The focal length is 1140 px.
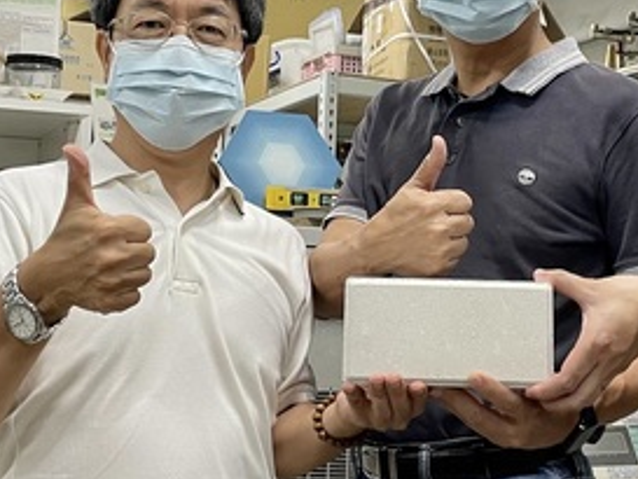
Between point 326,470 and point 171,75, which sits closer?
point 171,75

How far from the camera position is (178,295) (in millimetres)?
1342

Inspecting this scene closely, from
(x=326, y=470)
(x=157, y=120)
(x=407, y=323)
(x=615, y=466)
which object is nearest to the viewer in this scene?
(x=407, y=323)

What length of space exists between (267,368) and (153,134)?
32cm

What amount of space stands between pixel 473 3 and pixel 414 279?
0.45 meters

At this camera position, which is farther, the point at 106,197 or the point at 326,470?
the point at 326,470

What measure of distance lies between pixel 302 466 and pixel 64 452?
30 cm

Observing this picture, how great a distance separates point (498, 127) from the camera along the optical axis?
1.46 metres

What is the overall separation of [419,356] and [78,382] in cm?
38

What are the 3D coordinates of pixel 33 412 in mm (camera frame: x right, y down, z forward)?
(-314, 189, 1299)

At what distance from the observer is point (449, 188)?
1.47 meters

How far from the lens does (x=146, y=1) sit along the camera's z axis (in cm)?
144

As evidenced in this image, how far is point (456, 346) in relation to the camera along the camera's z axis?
46.7 inches

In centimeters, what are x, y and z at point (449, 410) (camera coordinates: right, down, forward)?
(15, 20, 134)

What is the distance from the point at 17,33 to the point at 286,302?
2044 mm

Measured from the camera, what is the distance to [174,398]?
1303 millimetres

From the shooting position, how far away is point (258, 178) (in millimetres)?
2985

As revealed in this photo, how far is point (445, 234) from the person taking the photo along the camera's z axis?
4.28 ft

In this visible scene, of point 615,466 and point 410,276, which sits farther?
point 615,466

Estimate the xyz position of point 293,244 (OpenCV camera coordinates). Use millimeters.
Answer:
(-33, 5, 1484)

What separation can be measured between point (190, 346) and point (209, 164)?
290 millimetres

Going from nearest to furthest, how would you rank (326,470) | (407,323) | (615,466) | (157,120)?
(407,323) → (157,120) → (615,466) → (326,470)

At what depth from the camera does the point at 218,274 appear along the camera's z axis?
1378mm
